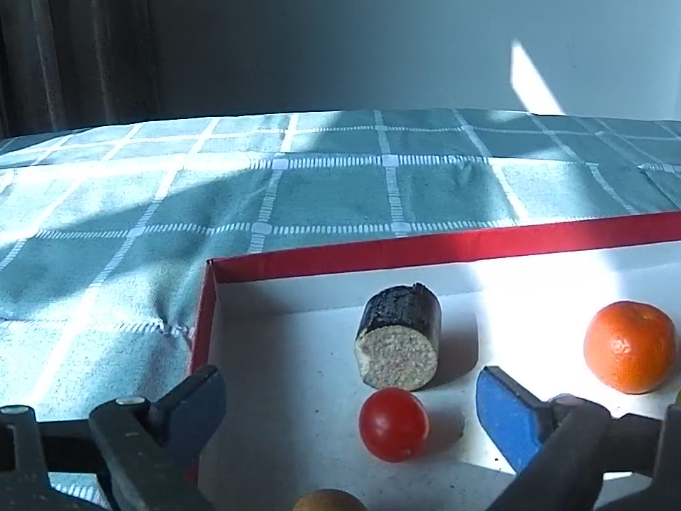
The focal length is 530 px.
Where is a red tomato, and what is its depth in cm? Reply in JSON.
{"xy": [394, 425], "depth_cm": 17.3}
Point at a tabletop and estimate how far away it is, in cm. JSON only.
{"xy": [11, 249], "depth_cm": 32.2}
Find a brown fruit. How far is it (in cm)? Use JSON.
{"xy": [328, 504], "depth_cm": 14.4}
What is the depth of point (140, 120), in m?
1.208
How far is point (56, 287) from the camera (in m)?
0.281
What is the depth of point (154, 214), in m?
0.363
